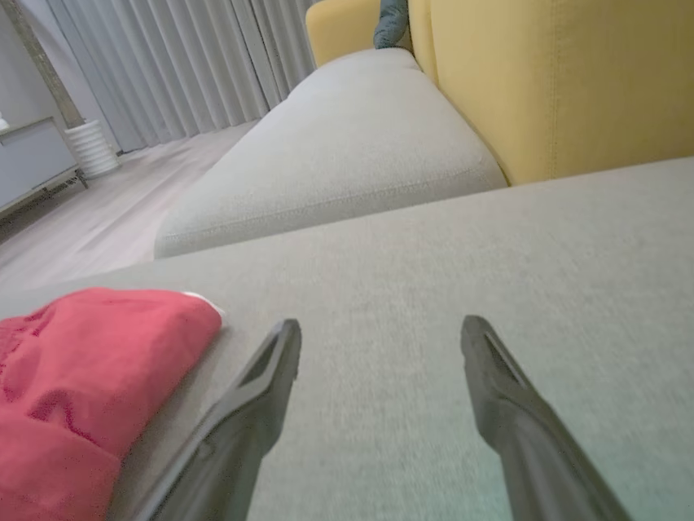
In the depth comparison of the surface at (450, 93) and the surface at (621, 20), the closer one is the surface at (621, 20).
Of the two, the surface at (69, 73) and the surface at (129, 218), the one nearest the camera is the surface at (129, 218).
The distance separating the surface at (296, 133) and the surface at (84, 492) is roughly 75.8 centimetres.
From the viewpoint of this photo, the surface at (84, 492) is 16.1 centimetres away.
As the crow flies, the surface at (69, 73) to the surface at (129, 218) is 227.7 centimetres.
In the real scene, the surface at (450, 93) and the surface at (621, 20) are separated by 76.6 centimetres, point to point.
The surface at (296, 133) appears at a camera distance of 83.5 centimetres.
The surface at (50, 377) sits 18.7 centimetres from the camera.
